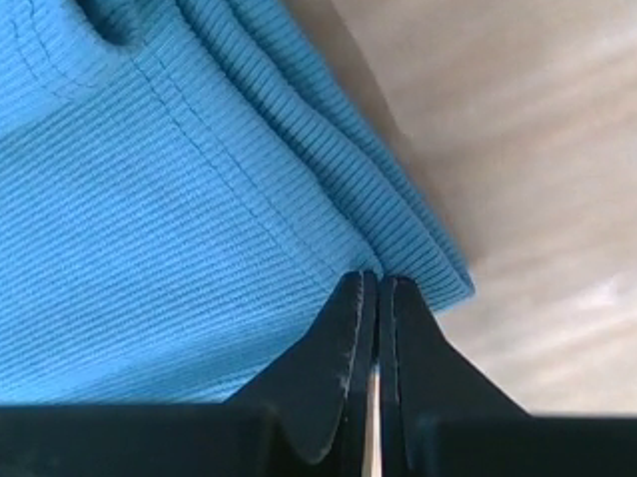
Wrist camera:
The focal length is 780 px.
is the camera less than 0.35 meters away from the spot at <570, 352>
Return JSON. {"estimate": true}
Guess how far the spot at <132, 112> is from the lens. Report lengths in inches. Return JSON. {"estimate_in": 5.8}
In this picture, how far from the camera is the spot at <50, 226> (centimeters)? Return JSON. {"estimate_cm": 16.7}
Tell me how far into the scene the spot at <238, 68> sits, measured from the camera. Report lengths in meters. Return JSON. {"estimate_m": 0.141}
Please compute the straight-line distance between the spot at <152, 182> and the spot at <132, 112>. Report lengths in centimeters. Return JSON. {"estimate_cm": 1.4}
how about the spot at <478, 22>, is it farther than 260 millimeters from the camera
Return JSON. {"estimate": false}
